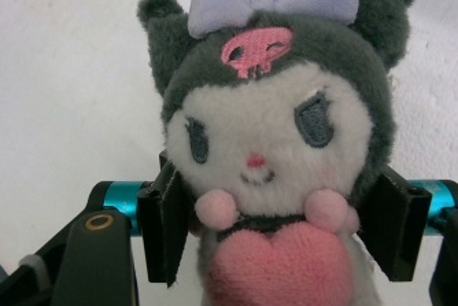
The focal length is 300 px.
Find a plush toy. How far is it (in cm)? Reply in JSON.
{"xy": [270, 63], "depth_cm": 7.1}
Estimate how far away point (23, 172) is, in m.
0.195
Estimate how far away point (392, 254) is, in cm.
7.8
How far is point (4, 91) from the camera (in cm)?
22.0
